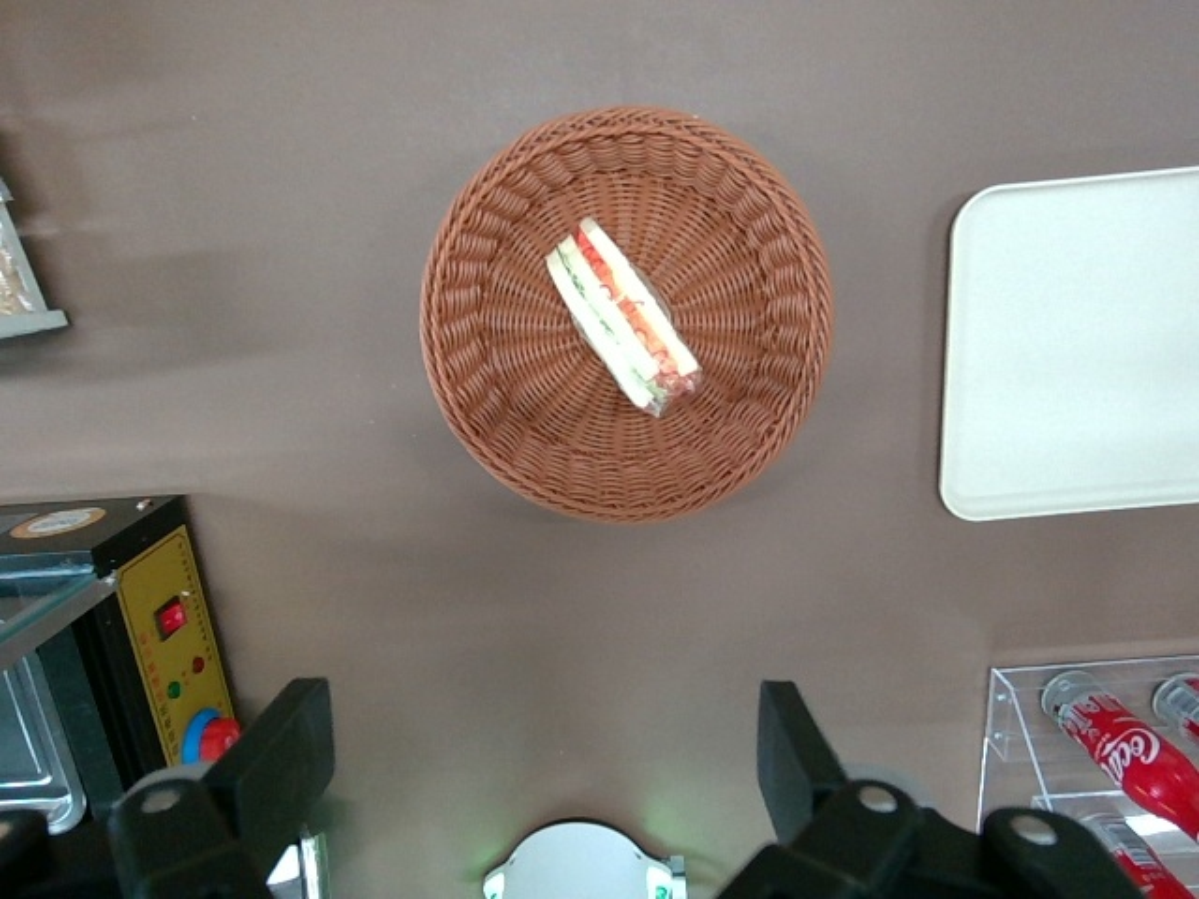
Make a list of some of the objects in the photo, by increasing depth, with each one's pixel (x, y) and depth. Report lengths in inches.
1. wrapped sandwich: [607, 298], 19.0 in
2. brown wicker basket: [735, 253], 21.4 in
3. red soda bottle: [1151, 770], 22.4 in
4. white tray: [1072, 383], 22.8 in
5. clear plastic bin: [1027, 761], 27.0 in

